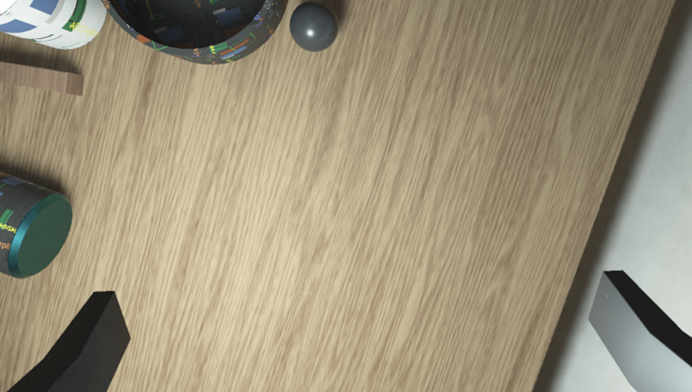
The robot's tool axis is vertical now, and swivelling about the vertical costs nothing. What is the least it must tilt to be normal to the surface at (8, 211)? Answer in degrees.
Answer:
36
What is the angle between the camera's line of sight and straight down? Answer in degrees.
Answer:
7
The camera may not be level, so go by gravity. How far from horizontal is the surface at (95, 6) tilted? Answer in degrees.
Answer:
90
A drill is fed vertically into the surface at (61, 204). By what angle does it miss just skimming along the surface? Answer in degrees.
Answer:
1
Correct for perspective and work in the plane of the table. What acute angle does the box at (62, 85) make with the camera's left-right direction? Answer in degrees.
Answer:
9
